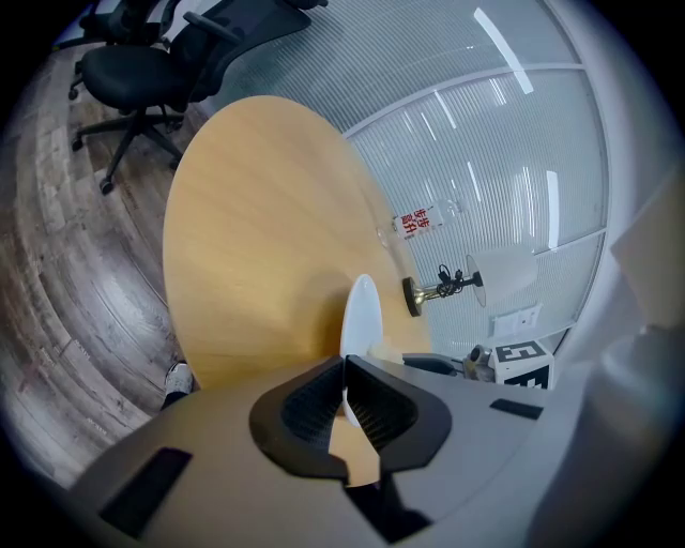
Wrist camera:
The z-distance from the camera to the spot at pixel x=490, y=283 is 32.3 cm.
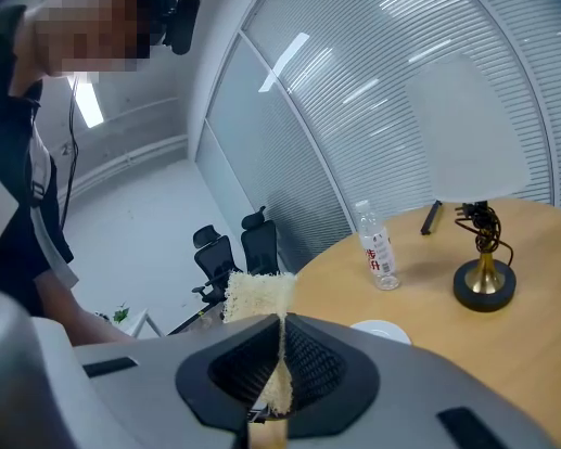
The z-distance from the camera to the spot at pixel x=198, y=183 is 273.0 cm.
